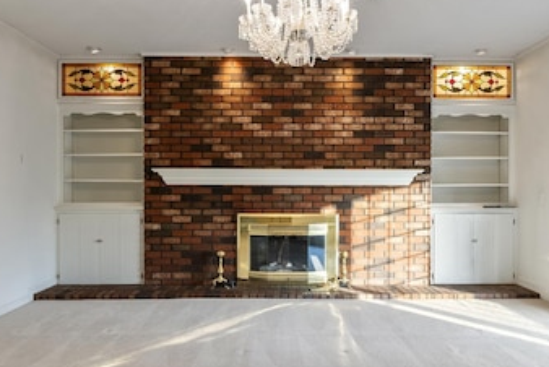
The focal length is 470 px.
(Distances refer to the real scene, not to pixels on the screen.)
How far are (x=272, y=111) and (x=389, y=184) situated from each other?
5.07ft

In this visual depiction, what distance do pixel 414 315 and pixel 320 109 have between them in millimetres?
2432

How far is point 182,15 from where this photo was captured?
408cm

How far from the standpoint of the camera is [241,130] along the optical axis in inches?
207

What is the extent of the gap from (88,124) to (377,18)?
3619 millimetres

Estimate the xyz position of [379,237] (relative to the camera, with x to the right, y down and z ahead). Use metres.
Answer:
(1.19, 0.62, 5.22)

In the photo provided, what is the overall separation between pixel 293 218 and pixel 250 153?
0.87 metres

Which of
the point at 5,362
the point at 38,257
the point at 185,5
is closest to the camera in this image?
the point at 5,362

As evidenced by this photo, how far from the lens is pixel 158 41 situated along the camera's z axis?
4835 mm

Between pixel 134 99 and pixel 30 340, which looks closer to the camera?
pixel 30 340

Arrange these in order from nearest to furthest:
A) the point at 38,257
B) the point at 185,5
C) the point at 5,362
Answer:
the point at 5,362 → the point at 185,5 → the point at 38,257

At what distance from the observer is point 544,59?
475cm

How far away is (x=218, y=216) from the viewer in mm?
5264

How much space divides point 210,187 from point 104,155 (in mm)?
1237

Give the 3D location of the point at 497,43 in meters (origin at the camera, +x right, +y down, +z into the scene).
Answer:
(2.30, -1.44, 4.76)

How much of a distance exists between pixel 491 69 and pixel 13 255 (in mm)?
5472

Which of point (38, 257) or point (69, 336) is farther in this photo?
point (38, 257)

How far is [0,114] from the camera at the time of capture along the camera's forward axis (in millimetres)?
4324

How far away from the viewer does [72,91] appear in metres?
5.44

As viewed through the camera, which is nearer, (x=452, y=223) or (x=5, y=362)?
(x=5, y=362)

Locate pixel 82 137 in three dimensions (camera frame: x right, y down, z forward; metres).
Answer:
(-2.31, -0.55, 5.71)

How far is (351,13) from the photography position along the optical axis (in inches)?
104

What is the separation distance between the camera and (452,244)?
208 inches
